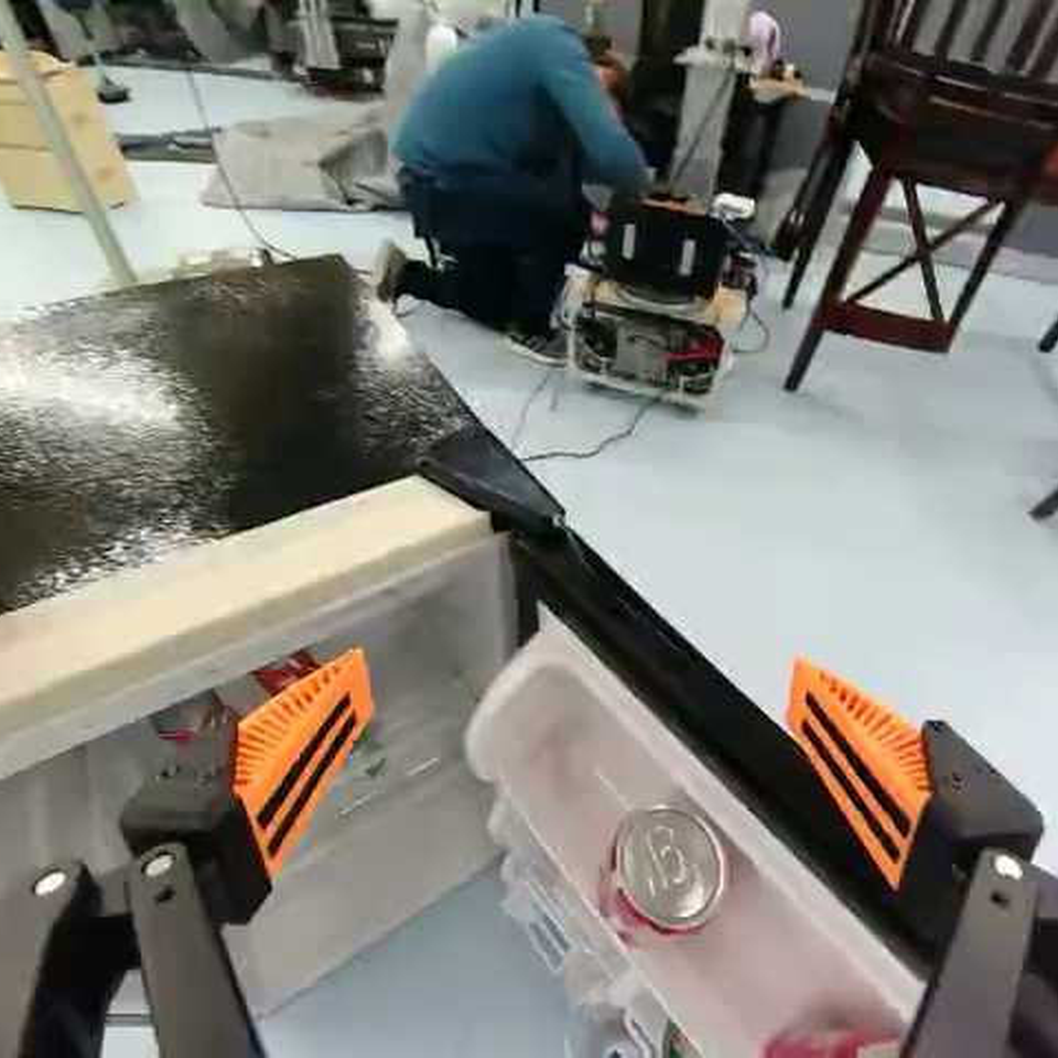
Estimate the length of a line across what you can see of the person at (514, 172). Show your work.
Physical size ~ 93.4 cm
Opposite edges: (449, 305), (580, 39)
Size in the image = sqrt((580 - 449)**2 + (305 - 39)**2) = 297 px
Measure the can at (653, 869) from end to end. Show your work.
Physical size ~ 5.4 cm
Opposite edges: (611, 869), (726, 869)
Size in the image = 726 - 611 = 115 px
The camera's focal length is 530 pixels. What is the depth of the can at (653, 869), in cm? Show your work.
Distance = focal length * physical size / size in the image = 530 * 5.4 / 115 = 24.9 cm
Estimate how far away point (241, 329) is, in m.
0.411
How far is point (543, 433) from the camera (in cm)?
167.5
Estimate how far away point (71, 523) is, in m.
0.275
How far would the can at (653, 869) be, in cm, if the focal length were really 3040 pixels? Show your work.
Distance = focal length * physical size / size in the image = 3040 * 5.4 / 115 = 142.7 cm
